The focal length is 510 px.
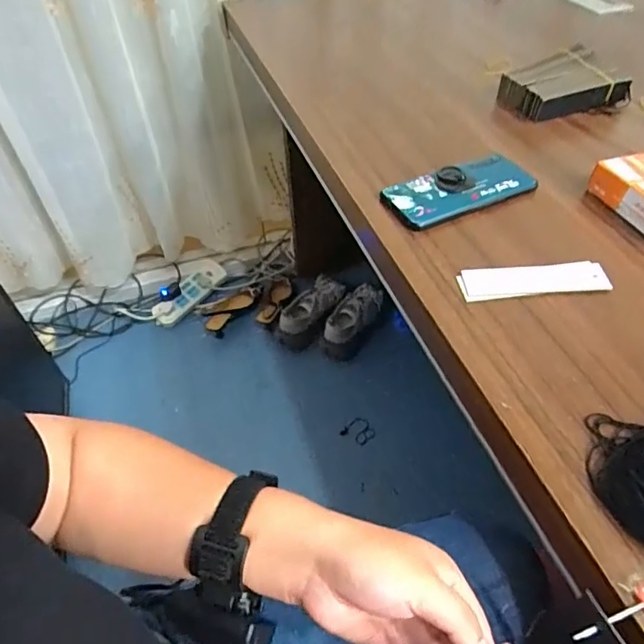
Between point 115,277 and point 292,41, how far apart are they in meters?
0.782

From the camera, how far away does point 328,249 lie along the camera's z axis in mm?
1565

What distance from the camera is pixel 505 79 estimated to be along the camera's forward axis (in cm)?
67.4

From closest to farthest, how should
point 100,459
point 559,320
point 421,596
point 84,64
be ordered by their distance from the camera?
1. point 421,596
2. point 100,459
3. point 559,320
4. point 84,64

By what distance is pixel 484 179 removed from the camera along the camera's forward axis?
54.7 centimetres

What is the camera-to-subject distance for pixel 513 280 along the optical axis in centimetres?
44.9

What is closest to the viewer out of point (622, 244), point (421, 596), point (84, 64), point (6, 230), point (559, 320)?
point (421, 596)

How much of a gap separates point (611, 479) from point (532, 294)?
0.174 m

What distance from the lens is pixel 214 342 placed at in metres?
1.408

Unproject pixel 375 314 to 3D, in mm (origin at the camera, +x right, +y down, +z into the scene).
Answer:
(142, -21, 1337)

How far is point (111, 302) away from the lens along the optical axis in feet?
4.783

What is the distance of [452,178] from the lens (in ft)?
1.770

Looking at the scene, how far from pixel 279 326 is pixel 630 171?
3.253ft

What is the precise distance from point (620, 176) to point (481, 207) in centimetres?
13.6

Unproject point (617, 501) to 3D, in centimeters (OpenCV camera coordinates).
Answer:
(18.2, 11.1, 31.3)

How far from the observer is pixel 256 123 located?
130.9cm

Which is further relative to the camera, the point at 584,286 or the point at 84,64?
the point at 84,64

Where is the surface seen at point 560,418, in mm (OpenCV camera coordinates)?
(170, 69, 362)

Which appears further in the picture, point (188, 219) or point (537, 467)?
point (188, 219)

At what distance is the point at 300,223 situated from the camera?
1536 mm

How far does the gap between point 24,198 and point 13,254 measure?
0.462ft

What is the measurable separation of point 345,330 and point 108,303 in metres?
0.689

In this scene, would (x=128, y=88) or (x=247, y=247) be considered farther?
(x=247, y=247)
